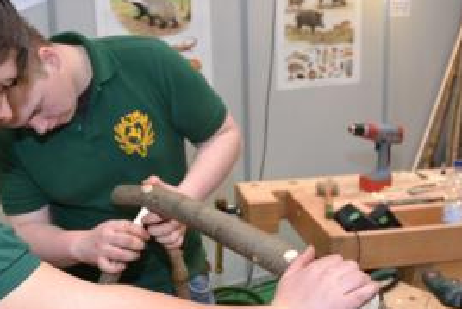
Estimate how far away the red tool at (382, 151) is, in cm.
231.6
